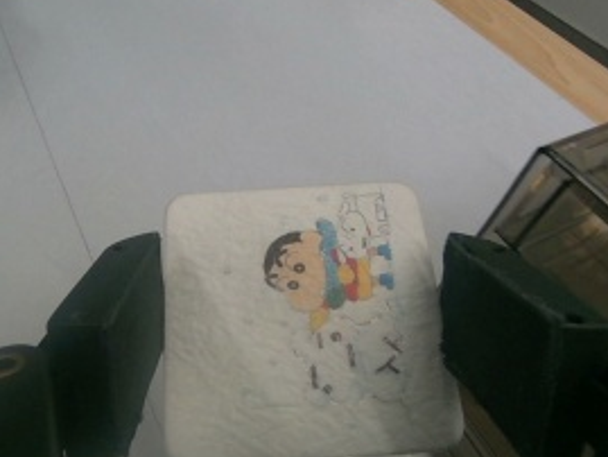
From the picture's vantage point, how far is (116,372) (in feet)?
0.22

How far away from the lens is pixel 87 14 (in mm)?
314

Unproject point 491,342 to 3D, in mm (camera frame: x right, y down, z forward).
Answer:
(29, 18, 78)

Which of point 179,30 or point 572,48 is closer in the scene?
point 179,30

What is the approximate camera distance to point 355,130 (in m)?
0.28

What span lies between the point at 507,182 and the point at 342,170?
91mm

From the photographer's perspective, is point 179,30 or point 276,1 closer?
point 179,30

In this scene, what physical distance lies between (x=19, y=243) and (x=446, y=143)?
226 mm

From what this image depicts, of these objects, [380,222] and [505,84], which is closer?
[380,222]

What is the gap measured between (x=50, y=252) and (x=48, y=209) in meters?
0.03

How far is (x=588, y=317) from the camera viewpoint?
2.67 inches

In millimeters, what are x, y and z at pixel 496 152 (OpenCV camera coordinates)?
(107, -42, 288)

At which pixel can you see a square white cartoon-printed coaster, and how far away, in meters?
(306, 320), 0.088 meters

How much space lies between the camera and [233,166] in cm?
25.1

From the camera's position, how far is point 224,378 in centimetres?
8.3

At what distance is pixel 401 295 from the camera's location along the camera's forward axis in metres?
0.09

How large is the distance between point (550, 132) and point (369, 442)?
27.9 centimetres

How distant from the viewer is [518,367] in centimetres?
7.3
